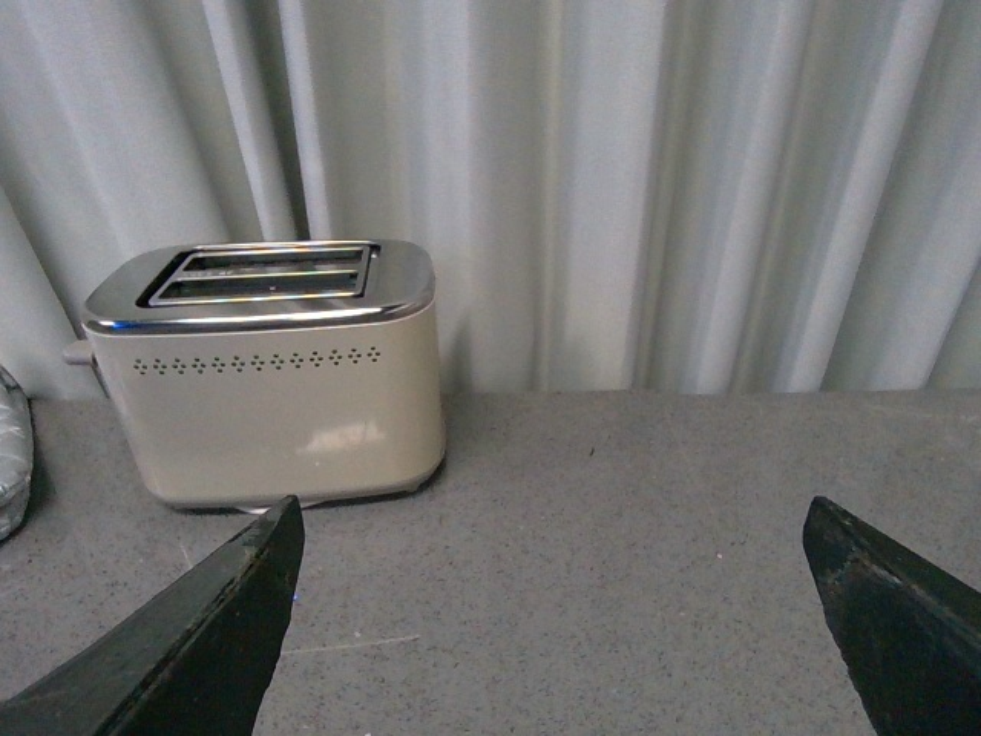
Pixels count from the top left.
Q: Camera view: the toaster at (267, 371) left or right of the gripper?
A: Left.
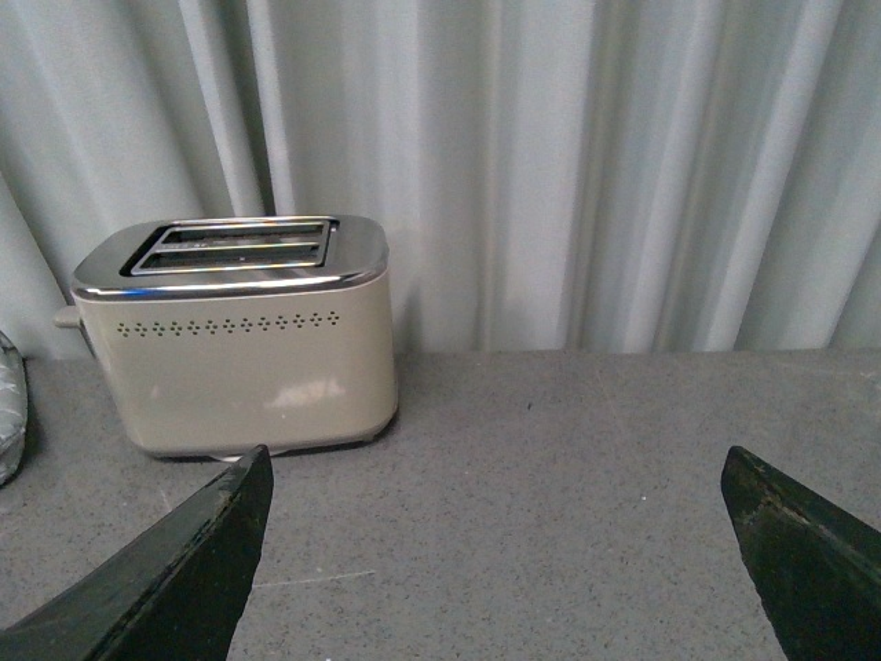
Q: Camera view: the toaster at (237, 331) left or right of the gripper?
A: Left.
